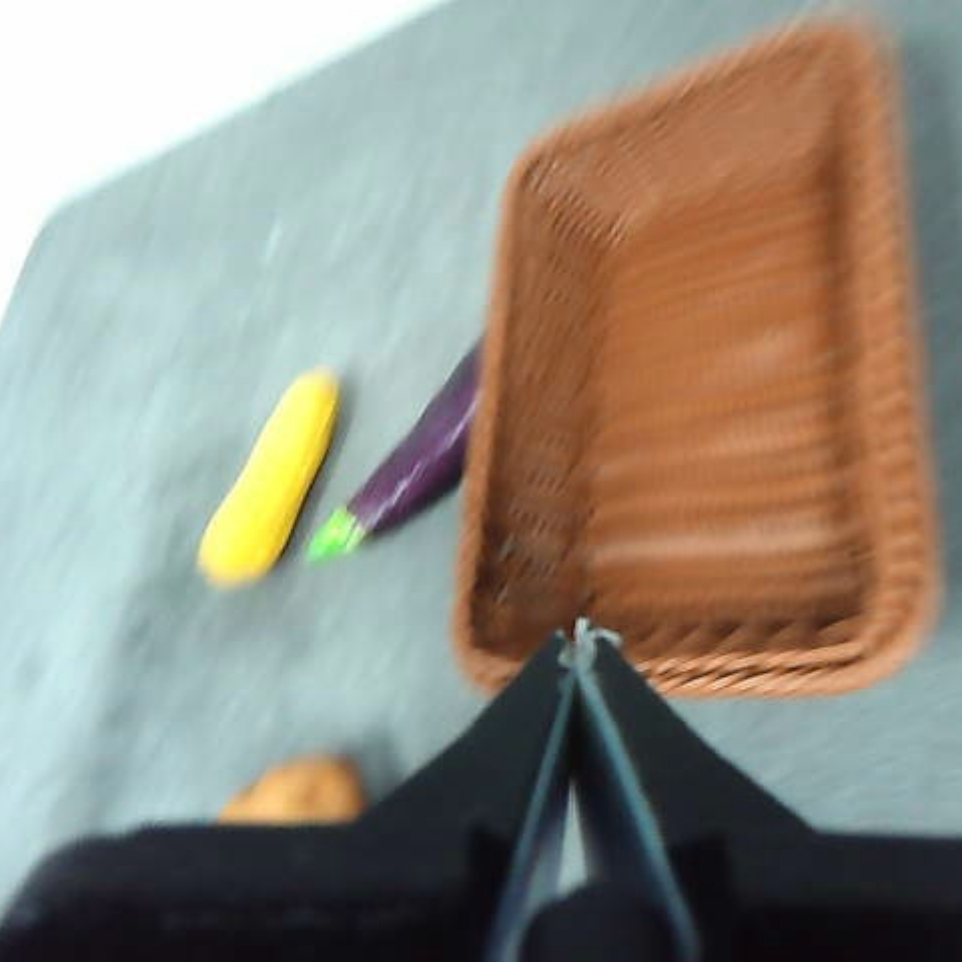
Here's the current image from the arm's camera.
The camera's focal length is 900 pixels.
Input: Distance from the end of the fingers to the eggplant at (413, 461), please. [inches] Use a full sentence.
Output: Right now, the eggplant at (413, 461) is 14.7 in from the gripper tips.
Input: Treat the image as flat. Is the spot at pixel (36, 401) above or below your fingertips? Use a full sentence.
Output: The spot at pixel (36, 401) appears above the fingertips in the image.
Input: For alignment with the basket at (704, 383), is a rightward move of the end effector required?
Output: yep
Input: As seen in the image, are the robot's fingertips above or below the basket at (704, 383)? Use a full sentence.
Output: In the image, the robot's fingertips are below the basket at (704, 383).
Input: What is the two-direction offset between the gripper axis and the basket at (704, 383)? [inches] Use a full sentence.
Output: To center the basket at (704, 383) on the tool axis, the gripper moves 2.2 in right and 1.6 in down.
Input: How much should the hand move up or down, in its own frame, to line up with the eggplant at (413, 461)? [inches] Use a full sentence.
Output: For the arm to point straight at the eggplant at (413, 461), its up/down shift in the end effector's frame is 3.7 in down.
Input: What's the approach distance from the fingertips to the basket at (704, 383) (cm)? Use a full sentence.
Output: For the fingertips to be even with the basket at (704, 383), the arm must advance 30.6 cm.
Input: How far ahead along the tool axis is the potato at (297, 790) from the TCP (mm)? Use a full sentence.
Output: Moving straight along its axis, the tool tip reaches the level of the potato at (297, 790) after 243 mm.
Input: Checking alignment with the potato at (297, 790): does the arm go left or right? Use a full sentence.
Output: Aligning the TCP with the potato at (297, 790) requires a shift to the left.
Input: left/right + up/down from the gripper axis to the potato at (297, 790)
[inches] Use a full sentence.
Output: The in-plane displacement from the gripper axis to the potato at (297, 790) amounts to 5.4 in left and 8.7 in down.
